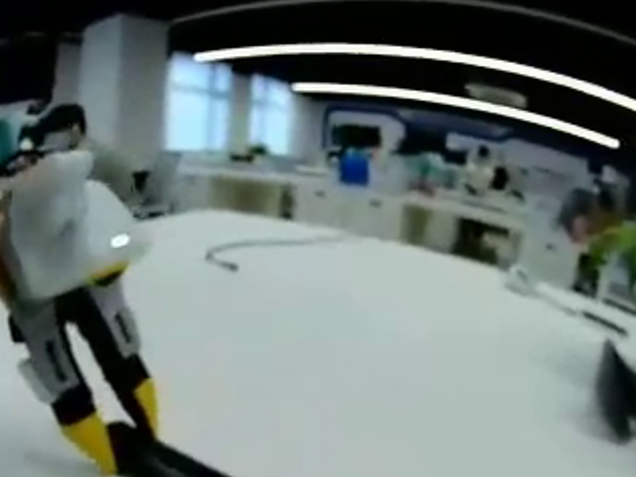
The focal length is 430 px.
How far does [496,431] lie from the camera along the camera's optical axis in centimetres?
34.8

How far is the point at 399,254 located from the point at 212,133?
438.1 cm

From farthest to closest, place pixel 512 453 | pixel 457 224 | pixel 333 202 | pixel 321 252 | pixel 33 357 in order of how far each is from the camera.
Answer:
pixel 457 224, pixel 333 202, pixel 321 252, pixel 512 453, pixel 33 357

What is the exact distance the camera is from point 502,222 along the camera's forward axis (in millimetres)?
2527

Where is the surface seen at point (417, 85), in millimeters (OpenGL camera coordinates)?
(1260, 1970, -5058)

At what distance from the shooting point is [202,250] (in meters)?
0.850

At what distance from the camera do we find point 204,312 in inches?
21.13

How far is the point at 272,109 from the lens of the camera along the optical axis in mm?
5341

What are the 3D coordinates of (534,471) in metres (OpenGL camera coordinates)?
(0.194, -0.183, -0.293)

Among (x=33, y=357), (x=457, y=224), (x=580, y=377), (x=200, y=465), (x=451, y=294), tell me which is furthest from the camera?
(x=457, y=224)

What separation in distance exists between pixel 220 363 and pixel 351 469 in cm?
18.9

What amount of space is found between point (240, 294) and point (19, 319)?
42.2 centimetres

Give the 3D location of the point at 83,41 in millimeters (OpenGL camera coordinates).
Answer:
(-2188, 2157, -3527)

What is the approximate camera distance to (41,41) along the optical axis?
1.549 m

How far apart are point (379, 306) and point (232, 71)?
16.639 ft

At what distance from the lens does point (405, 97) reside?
16.859ft

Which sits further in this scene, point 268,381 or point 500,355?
point 500,355

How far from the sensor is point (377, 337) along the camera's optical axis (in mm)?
530

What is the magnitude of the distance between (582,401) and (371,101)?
5.284 metres

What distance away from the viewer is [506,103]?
4603 millimetres

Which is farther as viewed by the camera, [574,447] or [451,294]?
[451,294]

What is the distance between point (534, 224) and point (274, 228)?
1939mm

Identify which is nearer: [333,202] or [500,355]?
[500,355]
